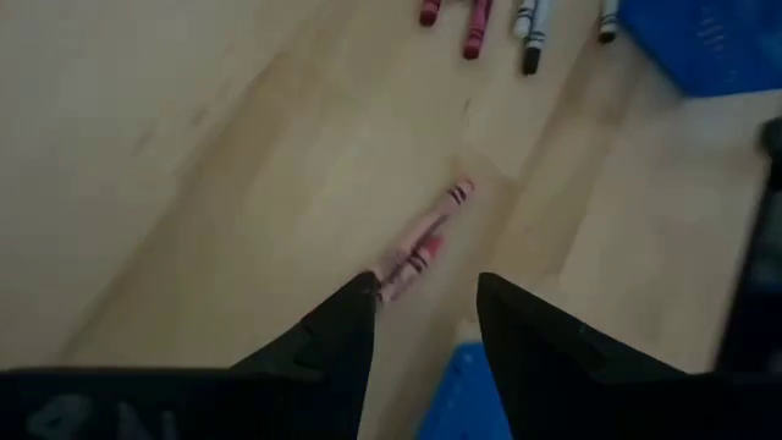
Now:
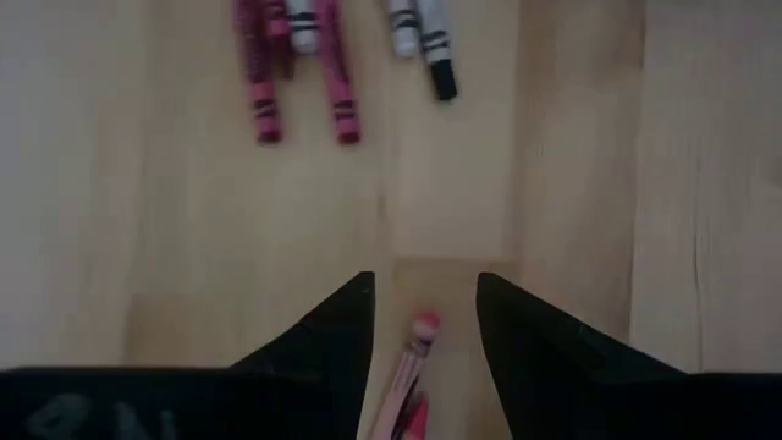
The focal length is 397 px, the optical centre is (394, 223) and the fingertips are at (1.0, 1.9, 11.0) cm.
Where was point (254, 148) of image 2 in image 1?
[411, 26]
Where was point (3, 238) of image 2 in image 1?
out of view
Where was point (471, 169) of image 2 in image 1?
[520, 121]
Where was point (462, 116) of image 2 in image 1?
[527, 92]
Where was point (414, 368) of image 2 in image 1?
[449, 208]
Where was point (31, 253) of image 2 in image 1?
out of view
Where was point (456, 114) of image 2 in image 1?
[525, 88]
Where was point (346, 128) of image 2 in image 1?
[473, 44]
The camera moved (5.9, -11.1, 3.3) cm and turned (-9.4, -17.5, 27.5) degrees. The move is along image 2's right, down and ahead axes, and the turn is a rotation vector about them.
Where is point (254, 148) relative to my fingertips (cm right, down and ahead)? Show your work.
Same point in image 1: (411, 26)
Lens distortion: small
Without the rotation = (411, 26) rotated by (9.4, 17.5, -27.5) degrees = (416, -81)
Shift in y = -81 - 148 = -229 px
Pixels from centre = -81 - 223 = -304 px
Depth = (focal length * move down - pixels from centre * move ahead) / shift = (397 * (-11.1) - (-304) * 3.3) / (-229) = (-4406.7 - (-1003.2)) / (-229) = -3403.5 / (-229) = 14.9 cm
Right of the camera = (x - centre x) * depth / focal length = (254 - 394) * 14.9 / 397 = -5.3 cm
Down from the camera = (y - centre y) * depth / focal length = (148 - 223) * 14.9 / 397 = -2.8 cm
Offset = (right, down, depth) - fingertips = (-5.3, -2.8, 14.9) - (1.0, 1.9, 11.0) = (-6.3, -4.7, 3.9) cm
Between the fingers? no
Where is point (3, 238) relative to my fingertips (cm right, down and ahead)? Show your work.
Same point in image 1: out of view, so can't triangulate
Depth by eye: about 13.5 cm
Right of the camera: about -13.5 cm
Down from the camera: about 0.5 cm
Offset = (right, down, depth) - fingertips = (-13.5, 0.5, 13.5) - (1.0, 1.9, 11.0) = (-14.5, -1.4, 2.5) cm
Between the fingers? no
